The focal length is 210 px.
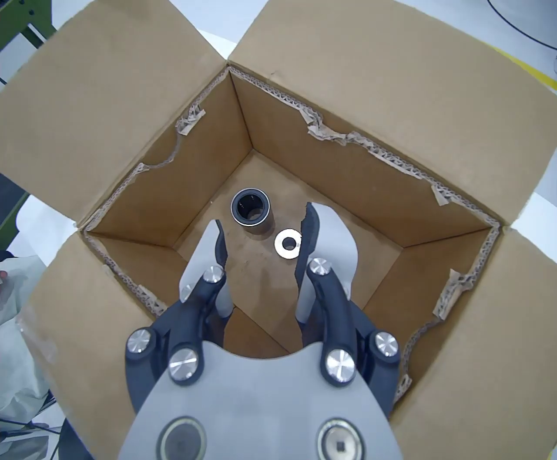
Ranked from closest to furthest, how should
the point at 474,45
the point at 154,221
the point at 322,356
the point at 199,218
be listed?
the point at 322,356
the point at 474,45
the point at 154,221
the point at 199,218

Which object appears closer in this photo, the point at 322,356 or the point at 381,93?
the point at 322,356

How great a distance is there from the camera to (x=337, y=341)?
6.2 cm

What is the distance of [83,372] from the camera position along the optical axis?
0.155 metres

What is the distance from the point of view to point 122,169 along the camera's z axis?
194 millimetres

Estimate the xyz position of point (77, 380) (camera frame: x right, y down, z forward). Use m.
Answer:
(-0.159, 0.131, 0.154)

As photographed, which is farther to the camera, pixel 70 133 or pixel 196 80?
pixel 196 80

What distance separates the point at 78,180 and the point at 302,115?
217 mm

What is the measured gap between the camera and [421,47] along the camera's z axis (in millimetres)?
163

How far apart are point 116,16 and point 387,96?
9.95 inches

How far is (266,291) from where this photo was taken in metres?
0.303

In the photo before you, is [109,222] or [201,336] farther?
[109,222]

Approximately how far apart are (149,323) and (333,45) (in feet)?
0.955

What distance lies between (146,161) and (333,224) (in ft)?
0.649

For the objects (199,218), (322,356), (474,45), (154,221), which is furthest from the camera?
(199,218)

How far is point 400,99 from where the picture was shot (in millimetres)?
167

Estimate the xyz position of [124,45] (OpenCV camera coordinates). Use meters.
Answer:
(-0.134, -0.161, 0.174)

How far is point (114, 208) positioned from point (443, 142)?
0.304m

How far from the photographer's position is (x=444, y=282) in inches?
6.49

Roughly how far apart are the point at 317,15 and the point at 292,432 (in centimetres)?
29.2

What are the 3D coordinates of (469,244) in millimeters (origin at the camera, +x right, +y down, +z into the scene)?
(172, 19, 166)

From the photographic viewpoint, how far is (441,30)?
0.158 meters

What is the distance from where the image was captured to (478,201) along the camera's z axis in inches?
5.95
